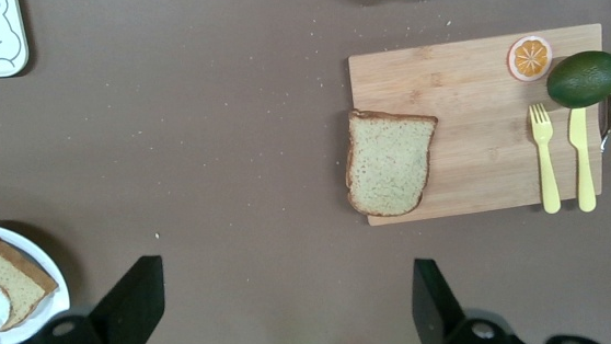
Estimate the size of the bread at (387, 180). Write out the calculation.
Physical span ~ 13.9 cm
Endpoints: (385, 216), (393, 115)
Span in the image = sqrt((393 - 385)**2 + (216 - 115)**2) = 101 px
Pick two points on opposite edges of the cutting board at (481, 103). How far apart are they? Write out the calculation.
Physical span ~ 23.6 cm
Endpoints: (474, 40), (494, 209)
Span in the image = sqrt((494 - 474)**2 + (209 - 40)**2) = 170 px
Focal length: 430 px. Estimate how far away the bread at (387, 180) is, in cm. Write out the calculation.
Depth = focal length * physical span / span in the image = 430 * 13.9 / 101 = 59.2 cm
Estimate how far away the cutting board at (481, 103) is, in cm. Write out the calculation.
Depth = focal length * physical span / span in the image = 430 * 23.6 / 170 = 59.7 cm
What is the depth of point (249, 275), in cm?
62.6
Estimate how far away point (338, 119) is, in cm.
58.2
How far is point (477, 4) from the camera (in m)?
0.55
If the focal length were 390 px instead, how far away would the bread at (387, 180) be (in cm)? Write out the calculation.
Depth = focal length * physical span / span in the image = 390 * 13.9 / 101 = 53.7 cm
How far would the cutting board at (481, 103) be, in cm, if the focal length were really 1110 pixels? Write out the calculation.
Depth = focal length * physical span / span in the image = 1110 * 23.6 / 170 = 154.1 cm
